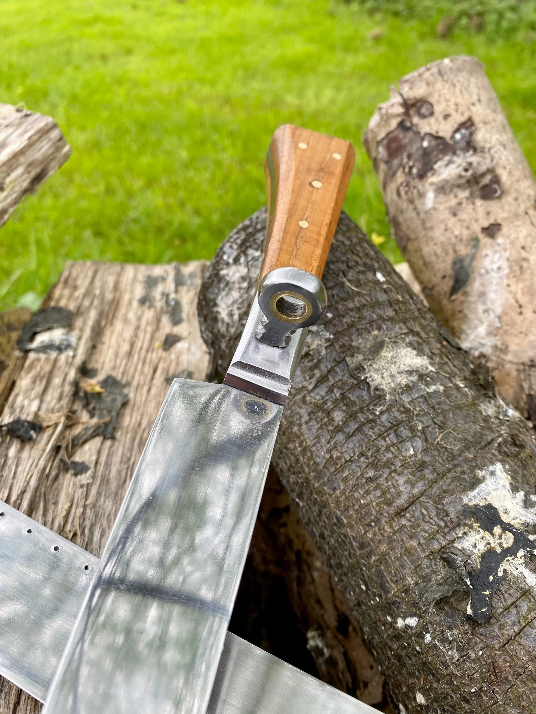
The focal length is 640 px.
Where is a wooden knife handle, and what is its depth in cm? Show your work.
Pixel: (303, 197)
Opposite edges: (293, 267), (313, 131)
Size in pixels = √((313 − 293)² + (267 − 131)²) = 137 px
True size ≈ 9.5 cm
Depth = focal length × true size ÷ size in pixels = 640 × 9.5 ÷ 137 = 44.4 cm
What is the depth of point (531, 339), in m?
0.562
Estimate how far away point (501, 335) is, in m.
0.578
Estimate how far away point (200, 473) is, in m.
0.369
